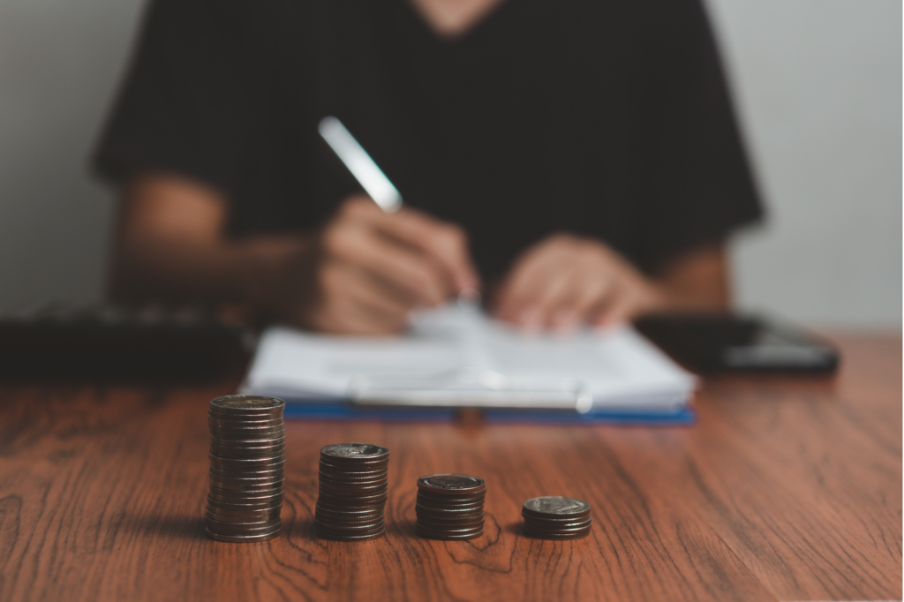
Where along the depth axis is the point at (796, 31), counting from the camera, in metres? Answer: ~1.052 m.
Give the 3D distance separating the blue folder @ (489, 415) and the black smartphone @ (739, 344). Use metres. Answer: ~0.182 m.
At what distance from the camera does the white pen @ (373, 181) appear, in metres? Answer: ~0.776 m.
